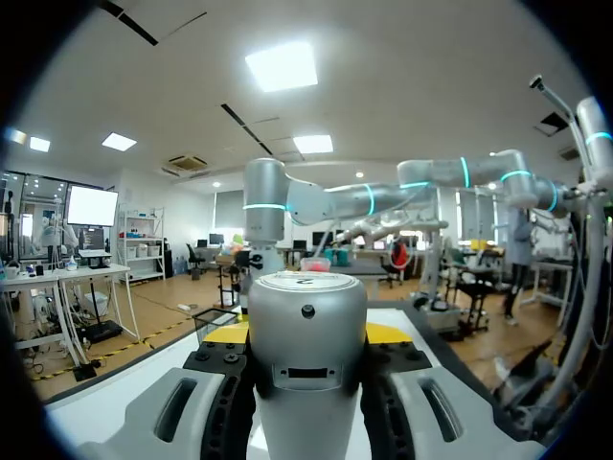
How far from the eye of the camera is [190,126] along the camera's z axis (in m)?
2.223

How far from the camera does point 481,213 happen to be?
3436 millimetres

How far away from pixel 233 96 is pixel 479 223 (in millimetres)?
5153

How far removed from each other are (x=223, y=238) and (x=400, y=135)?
4.852m

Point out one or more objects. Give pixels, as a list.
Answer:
- inspection probe (306, 331)

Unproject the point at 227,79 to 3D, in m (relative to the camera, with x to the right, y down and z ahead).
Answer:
(-0.857, -1.614, 1.473)

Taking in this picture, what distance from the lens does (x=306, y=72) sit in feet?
4.834

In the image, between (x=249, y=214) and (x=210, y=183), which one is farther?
(x=210, y=183)

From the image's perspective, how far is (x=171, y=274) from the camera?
4170 millimetres

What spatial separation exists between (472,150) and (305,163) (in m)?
3.408

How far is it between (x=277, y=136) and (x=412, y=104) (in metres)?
2.069

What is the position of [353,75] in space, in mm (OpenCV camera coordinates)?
(433, -1645, 1547)

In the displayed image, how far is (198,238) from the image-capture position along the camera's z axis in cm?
519.0

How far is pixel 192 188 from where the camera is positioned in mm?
4822

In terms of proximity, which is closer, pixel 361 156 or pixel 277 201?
pixel 277 201

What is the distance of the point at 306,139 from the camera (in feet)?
9.911

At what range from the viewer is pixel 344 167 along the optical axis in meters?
4.098

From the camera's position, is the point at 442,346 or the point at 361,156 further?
the point at 361,156
